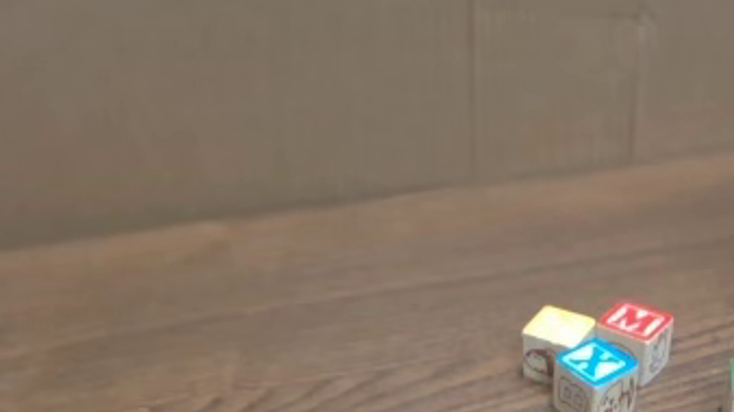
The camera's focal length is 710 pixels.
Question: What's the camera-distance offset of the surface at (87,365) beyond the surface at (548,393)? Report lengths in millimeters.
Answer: 71 millimetres

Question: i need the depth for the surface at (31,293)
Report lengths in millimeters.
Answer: 532 millimetres

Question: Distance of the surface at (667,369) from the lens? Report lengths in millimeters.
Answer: 370 millimetres

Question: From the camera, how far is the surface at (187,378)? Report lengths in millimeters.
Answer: 411 millimetres

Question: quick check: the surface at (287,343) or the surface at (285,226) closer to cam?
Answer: the surface at (287,343)

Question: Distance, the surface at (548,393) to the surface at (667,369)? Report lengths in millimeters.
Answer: 68 millimetres

